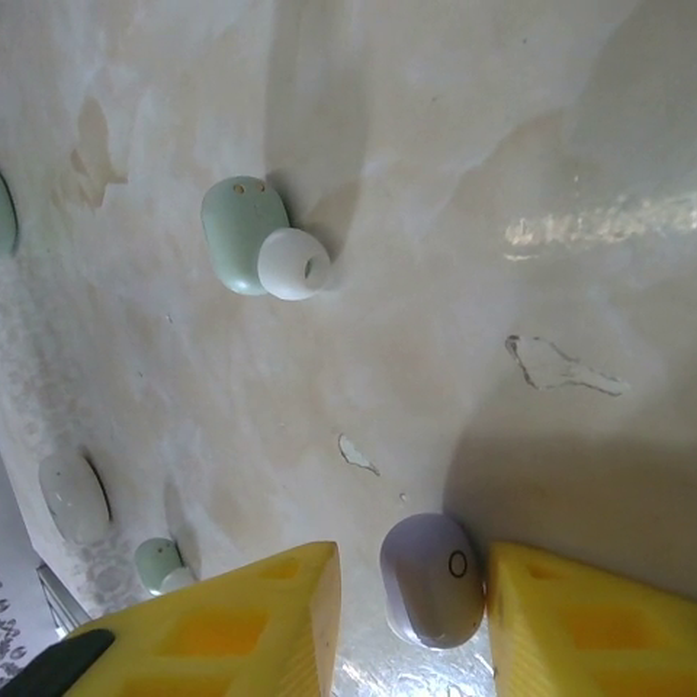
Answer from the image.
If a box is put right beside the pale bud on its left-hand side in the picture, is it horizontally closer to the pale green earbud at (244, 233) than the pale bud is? no
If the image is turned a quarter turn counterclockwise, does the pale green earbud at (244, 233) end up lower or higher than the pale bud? higher
